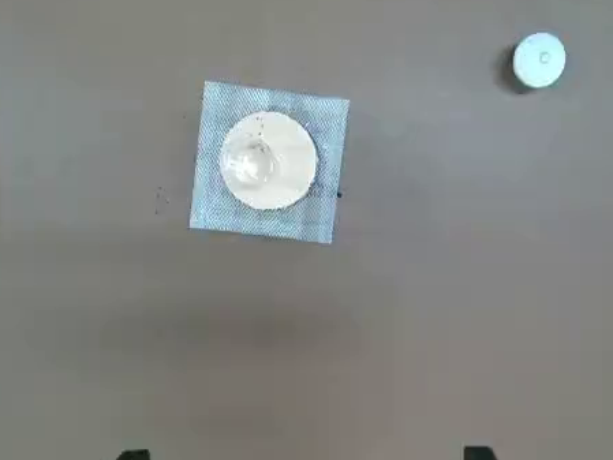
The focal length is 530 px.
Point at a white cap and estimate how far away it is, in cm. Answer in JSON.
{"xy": [538, 58], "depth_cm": 52.2}
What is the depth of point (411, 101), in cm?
56.8
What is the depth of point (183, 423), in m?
0.63
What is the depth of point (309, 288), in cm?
60.5
